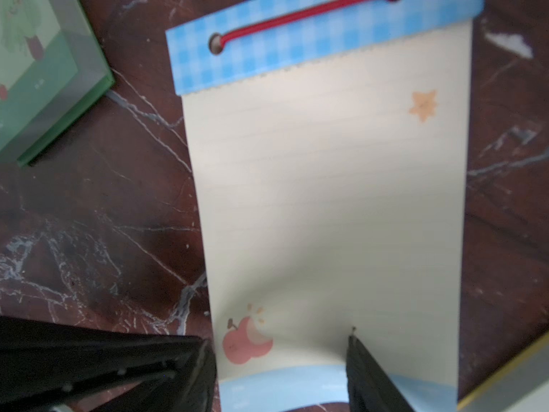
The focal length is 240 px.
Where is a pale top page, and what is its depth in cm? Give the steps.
Pixel: (328, 149)
Edges: (197, 197), (463, 203)
Span in the image = sqrt((463 - 197)**2 + (203 - 197)**2) = 266 px
Physical span ~ 10.2 cm
Depth = focal length * physical span / span in the image = 240 * 10.2 / 266 = 9.2 cm
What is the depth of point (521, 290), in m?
0.086
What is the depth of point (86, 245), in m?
0.149
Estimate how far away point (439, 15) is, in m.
0.072
